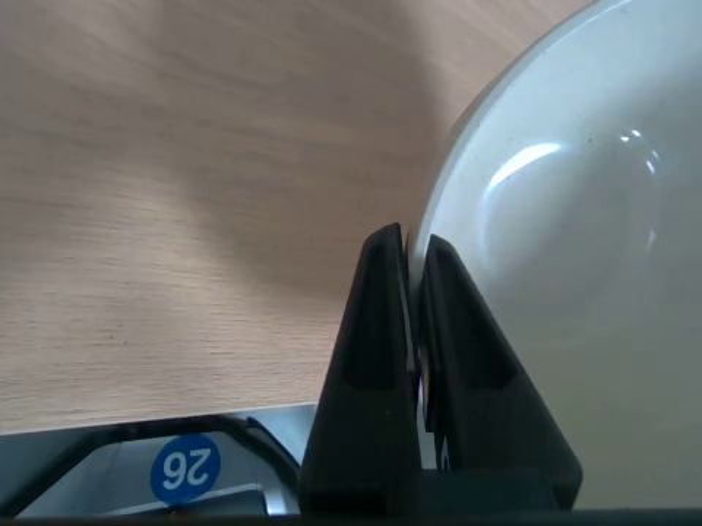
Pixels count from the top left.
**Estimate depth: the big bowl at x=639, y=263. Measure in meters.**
The camera is 0.166m from the big bowl at x=639, y=263.

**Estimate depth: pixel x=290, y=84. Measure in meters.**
The camera is 0.156m from pixel x=290, y=84.

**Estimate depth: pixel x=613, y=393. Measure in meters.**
The camera is 0.159m from pixel x=613, y=393.

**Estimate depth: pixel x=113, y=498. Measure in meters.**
The camera is 0.642m from pixel x=113, y=498.

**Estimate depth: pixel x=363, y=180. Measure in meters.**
The camera is 0.174m from pixel x=363, y=180.

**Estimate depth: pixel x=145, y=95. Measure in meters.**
The camera is 0.128m from pixel x=145, y=95.

